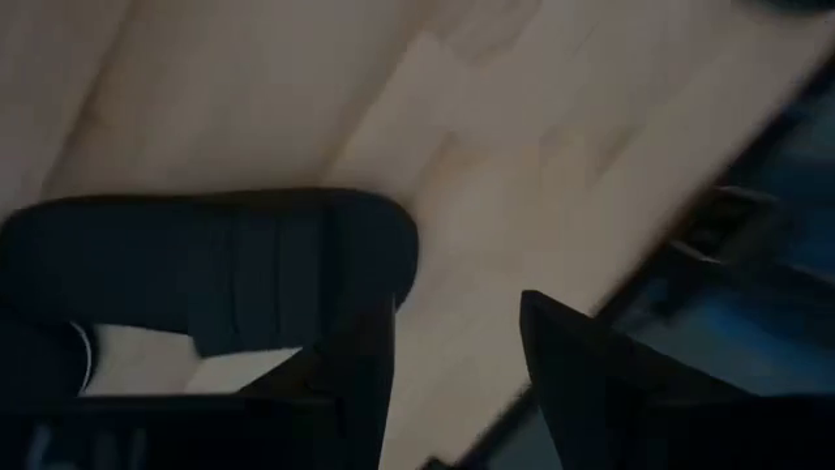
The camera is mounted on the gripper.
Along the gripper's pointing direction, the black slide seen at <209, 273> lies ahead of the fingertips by 4 in.
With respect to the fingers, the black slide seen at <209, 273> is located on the left.
